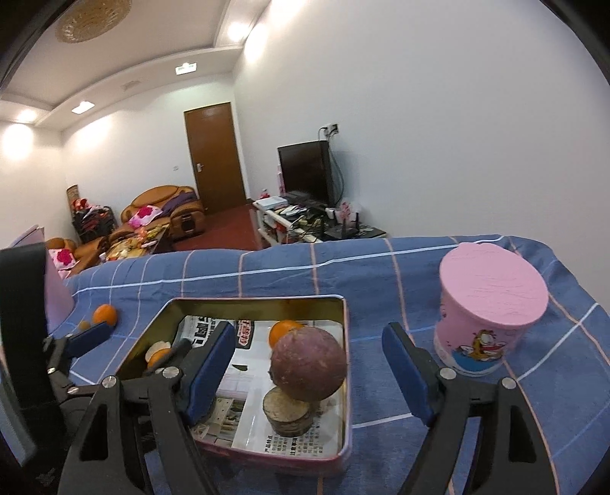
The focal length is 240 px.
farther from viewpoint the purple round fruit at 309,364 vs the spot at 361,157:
The spot at 361,157.
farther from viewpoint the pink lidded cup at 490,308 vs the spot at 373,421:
The spot at 373,421.
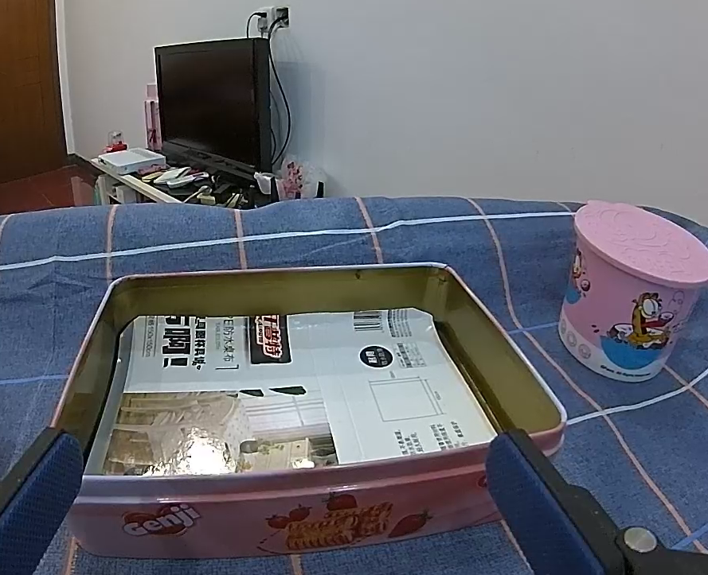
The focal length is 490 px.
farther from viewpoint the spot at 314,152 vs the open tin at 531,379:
The spot at 314,152.
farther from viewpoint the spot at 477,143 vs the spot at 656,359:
The spot at 477,143.
